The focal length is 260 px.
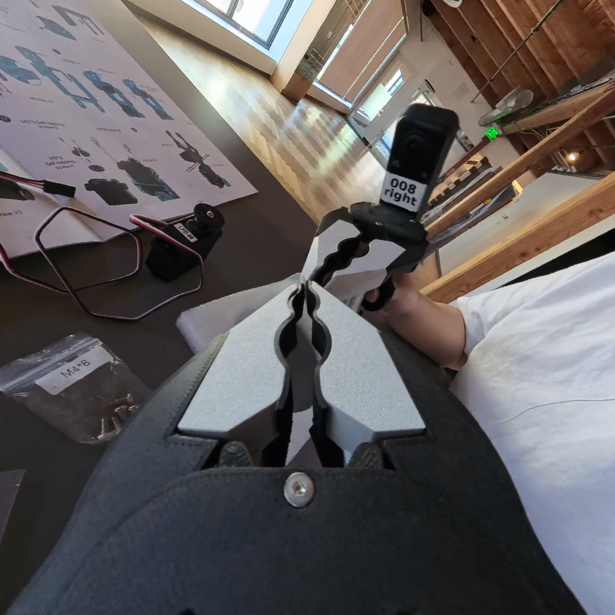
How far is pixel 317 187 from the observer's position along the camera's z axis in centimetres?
374.9

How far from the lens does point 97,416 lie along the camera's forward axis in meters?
0.119

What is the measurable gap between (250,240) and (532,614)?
11.00 inches

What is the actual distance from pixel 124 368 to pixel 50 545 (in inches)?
2.77

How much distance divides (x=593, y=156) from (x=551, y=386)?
7.078 m

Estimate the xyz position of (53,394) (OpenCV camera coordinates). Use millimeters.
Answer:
(-107, 37, 111)

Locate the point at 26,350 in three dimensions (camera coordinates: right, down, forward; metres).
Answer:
(-0.129, 0.020, 0.120)

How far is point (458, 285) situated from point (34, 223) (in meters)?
2.400

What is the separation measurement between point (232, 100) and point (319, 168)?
1538mm

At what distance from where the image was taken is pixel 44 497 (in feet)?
0.334

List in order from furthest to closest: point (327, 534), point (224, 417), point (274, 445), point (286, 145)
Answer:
point (286, 145)
point (274, 445)
point (224, 417)
point (327, 534)

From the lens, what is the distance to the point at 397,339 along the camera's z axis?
378 millimetres

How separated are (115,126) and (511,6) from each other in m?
6.659

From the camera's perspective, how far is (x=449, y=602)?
38 millimetres

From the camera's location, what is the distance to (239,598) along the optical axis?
3.8 cm

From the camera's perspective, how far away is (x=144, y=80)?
11.68 inches

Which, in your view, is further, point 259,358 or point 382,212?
point 382,212

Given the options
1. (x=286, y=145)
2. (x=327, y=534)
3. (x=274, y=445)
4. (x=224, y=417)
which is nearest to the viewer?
(x=327, y=534)

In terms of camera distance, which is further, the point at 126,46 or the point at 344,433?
the point at 126,46

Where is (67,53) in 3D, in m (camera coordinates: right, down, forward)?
(-0.218, -0.231, 0.236)

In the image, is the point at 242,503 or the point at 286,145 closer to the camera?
the point at 242,503

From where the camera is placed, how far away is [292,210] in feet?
1.238

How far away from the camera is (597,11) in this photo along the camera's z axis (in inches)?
126.91
